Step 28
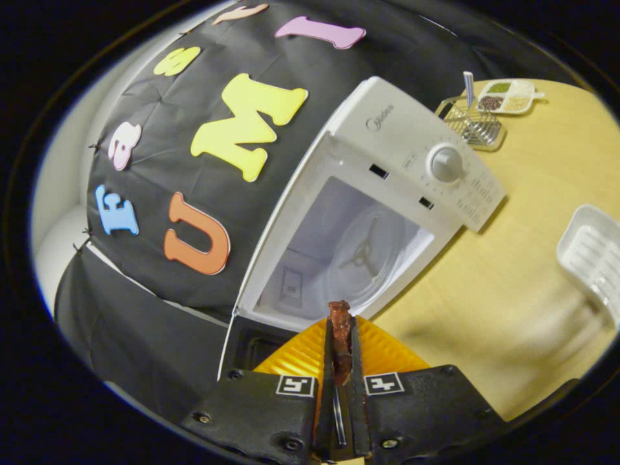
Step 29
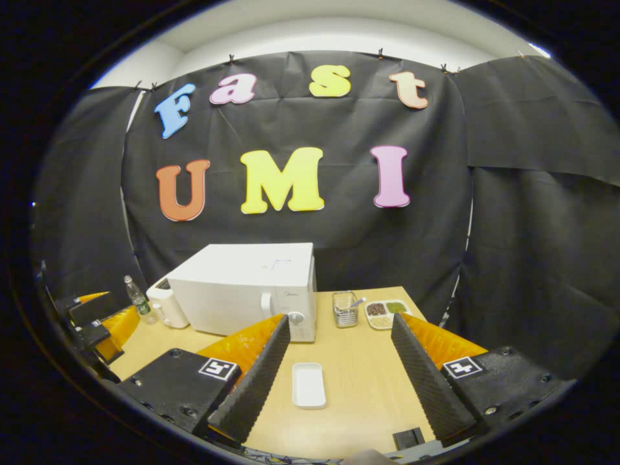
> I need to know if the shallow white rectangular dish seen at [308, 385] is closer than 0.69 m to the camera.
Yep
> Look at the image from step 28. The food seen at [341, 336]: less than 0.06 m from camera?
Nope
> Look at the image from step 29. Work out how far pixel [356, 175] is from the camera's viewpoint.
The distance from the camera to pixel [356, 175] is 0.802 m.
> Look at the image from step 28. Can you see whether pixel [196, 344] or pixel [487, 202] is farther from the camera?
Of the two, pixel [196, 344] and pixel [487, 202], the farther is pixel [196, 344].
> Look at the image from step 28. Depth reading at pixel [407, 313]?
Pixel [407, 313] appears at a camera distance of 0.293 m.
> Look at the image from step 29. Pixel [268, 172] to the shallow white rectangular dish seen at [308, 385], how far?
The direct distance between pixel [268, 172] and the shallow white rectangular dish seen at [308, 385] works out to 0.850 m.
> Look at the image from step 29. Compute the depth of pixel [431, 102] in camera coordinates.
Looking through the camera, pixel [431, 102] is about 0.652 m away.
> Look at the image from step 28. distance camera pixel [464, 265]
Pixel [464, 265] is at a depth of 0.234 m.
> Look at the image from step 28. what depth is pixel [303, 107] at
In camera coordinates, pixel [303, 107] has a depth of 0.495 m.
